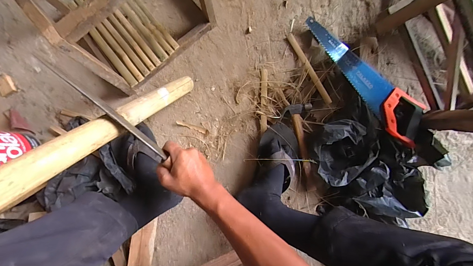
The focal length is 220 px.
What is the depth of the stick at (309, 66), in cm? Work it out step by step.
Edges: (288, 33), (330, 104)
Real size across the line of sight ≈ 23.2 cm
Size in pixels = √((330 − 288)² + (104 − 33)²) = 82 px
Depth = focal length × real size ÷ size in pixels = 220 × 23.2 ÷ 82 = 62.2 cm
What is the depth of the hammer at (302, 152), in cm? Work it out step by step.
Edges: (304, 104), (307, 191)
Real size across the line of sight ≈ 24.1 cm
Size in pixels = √((307 − 304)² + (191 − 104)²) = 87 px
Depth = focal length × real size ÷ size in pixels = 220 × 24.1 ÷ 87 = 60.9 cm
